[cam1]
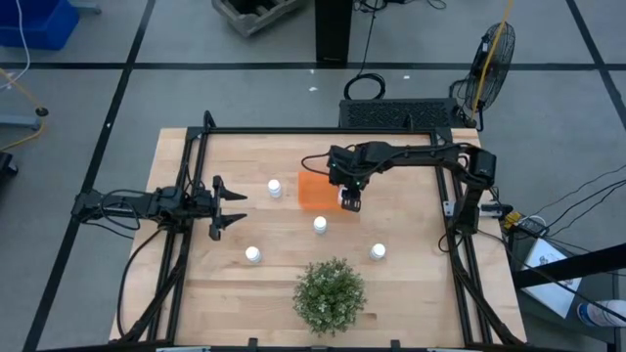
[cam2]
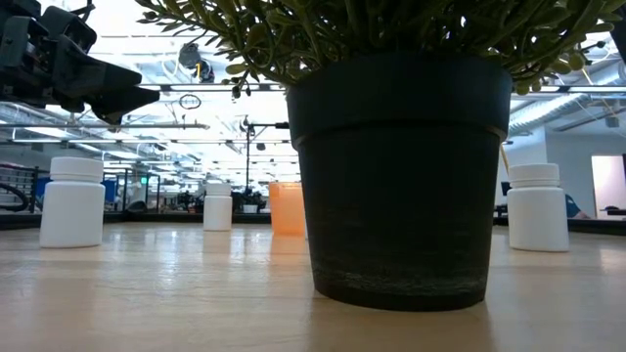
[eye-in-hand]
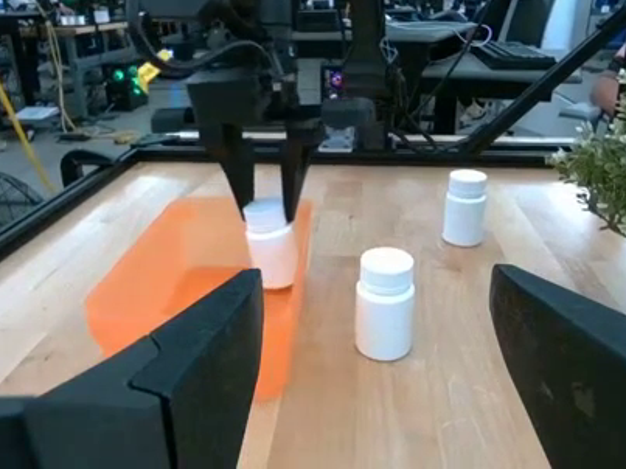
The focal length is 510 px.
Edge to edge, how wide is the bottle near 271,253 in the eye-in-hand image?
Roughly 3.7 cm
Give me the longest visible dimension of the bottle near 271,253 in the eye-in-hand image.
Roughly 7.3 cm
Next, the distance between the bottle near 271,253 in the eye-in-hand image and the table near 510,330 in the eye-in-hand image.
Roughly 31.5 cm
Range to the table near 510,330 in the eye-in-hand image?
Roughly 9.7 cm
